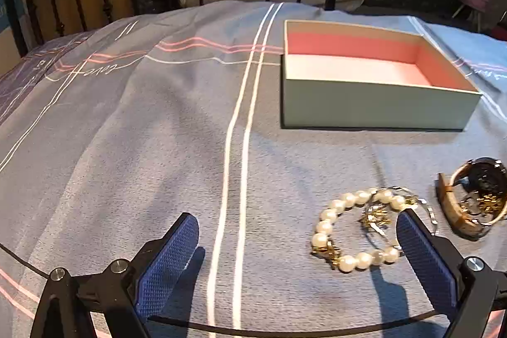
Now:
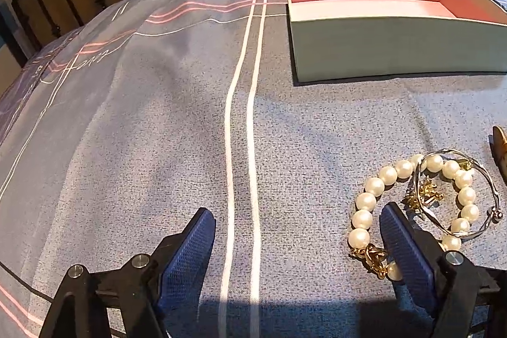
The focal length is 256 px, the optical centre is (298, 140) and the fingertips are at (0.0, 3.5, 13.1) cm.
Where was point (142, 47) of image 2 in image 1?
[152, 70]
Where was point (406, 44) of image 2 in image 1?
[374, 104]
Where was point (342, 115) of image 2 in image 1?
[317, 154]
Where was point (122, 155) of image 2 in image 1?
[132, 163]
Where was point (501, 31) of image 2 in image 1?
[459, 96]
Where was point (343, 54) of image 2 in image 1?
[323, 108]
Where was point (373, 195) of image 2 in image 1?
[334, 212]
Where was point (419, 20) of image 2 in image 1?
[389, 86]
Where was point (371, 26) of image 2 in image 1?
[347, 89]
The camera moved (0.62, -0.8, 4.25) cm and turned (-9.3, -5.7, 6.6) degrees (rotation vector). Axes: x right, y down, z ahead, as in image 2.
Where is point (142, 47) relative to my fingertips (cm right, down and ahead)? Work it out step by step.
Same point in image 1: (152, 70)
Lens distortion: too large to triangulate
Depth by eye ≈ 22.4 cm
Right of the camera ≈ -16.8 cm
Down from the camera ≈ -10.1 cm
Offset = (right, down, depth) − fingertips = (-16.8, -10.1, 22.4) − (0.0, 3.5, 13.1) = (-16.8, -13.6, 9.3) cm
Would the fingertips close on that exact spot? no
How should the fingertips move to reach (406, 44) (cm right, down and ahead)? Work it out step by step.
Same point in image 1: (374, 104)
Lens distortion: too large to triangulate
Depth by eye ≈ 15.1 cm
Right of the camera ≈ 7.2 cm
Down from the camera ≈ -6.4 cm
Offset = (right, down, depth) − fingertips = (7.2, -6.4, 15.1) − (0.0, 3.5, 13.1) = (7.2, -9.9, 2.0) cm
Would the fingertips close on that exact spot? no
